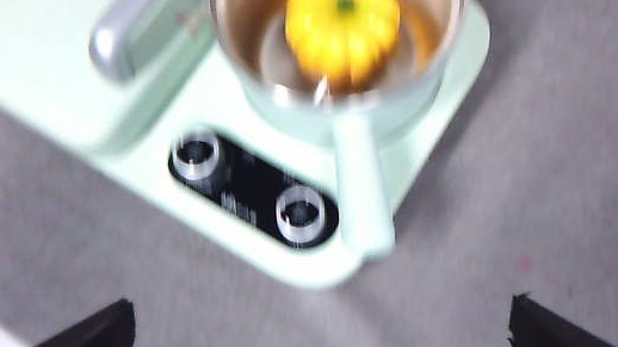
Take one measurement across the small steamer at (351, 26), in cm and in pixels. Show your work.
True size ~ 7.5 cm
Opposite edges: (285, 29), (398, 24)
Size in the image = sqrt((398 - 285)**2 + (29 - 24)**2) = 113 px
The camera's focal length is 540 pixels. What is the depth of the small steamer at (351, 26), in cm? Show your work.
Depth = focal length * true size / size in the image = 540 * 7.5 / 113 = 35.8 cm
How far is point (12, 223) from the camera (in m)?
0.438
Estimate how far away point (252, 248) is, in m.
0.372
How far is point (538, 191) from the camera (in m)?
0.426
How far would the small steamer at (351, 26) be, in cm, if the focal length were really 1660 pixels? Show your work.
Depth = focal length * true size / size in the image = 1660 * 7.5 / 113 = 110.2 cm
